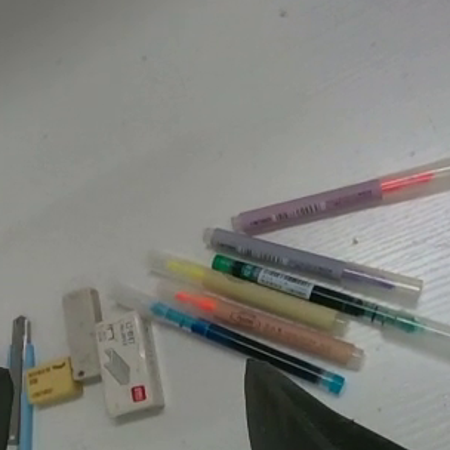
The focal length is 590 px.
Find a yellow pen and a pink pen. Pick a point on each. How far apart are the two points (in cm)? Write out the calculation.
Yellow pen: at (179, 268), depth ≈ 34.1 cm
Pink pen: at (435, 178), depth ≈ 29.7 cm
Offset across the image ≈ 13.6 cm
Depth offset = 34.1 - 29.7 = 4.4 cm
Total distance = sqrt(offset across the image^2 + depth offset^2) = sqrt(13.6^2 + 4.4^2) = 14.3 cm
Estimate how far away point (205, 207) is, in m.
0.35
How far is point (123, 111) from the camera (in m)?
0.39
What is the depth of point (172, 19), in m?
0.39
